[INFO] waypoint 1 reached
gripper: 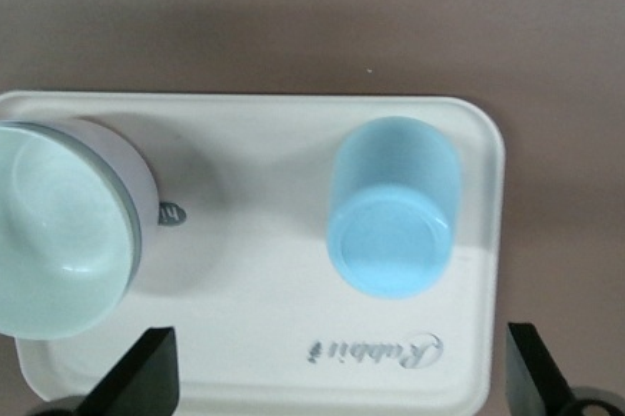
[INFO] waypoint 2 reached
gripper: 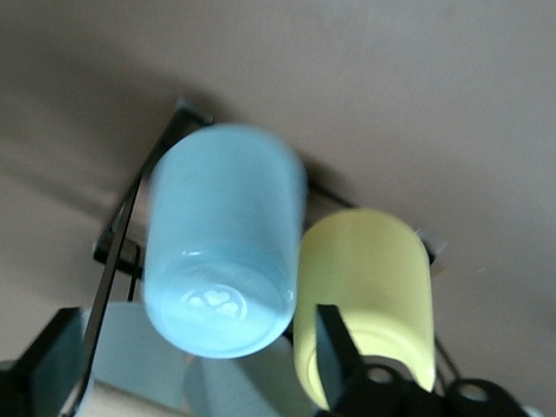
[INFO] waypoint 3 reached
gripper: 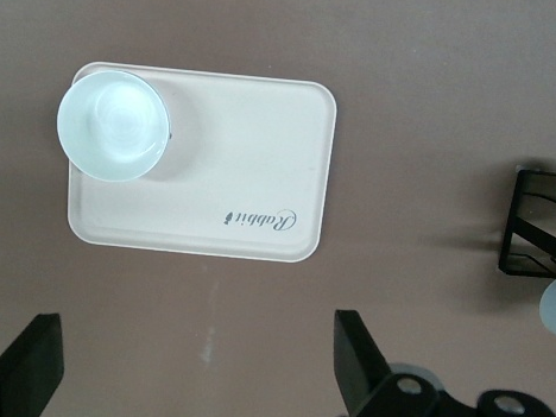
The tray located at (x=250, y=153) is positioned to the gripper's right.
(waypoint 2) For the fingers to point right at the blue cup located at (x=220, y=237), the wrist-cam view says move up.
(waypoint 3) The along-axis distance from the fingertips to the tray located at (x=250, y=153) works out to 38.4 centimeters.
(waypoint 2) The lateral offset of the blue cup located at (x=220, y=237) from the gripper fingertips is 0.7 centimeters right.
